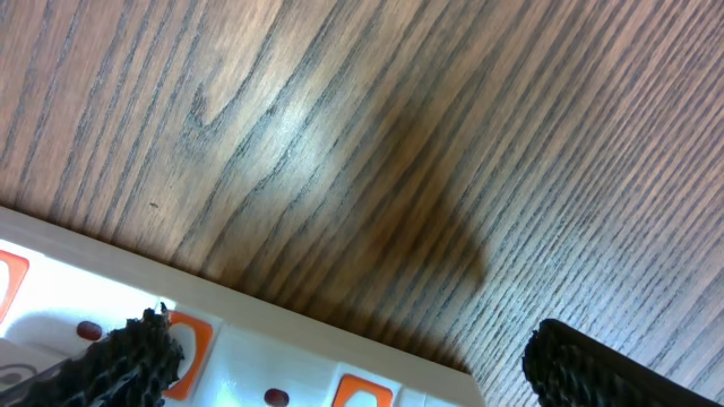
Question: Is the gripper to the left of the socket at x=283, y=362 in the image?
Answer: no

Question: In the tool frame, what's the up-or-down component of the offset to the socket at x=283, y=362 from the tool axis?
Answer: down: 1.2 cm

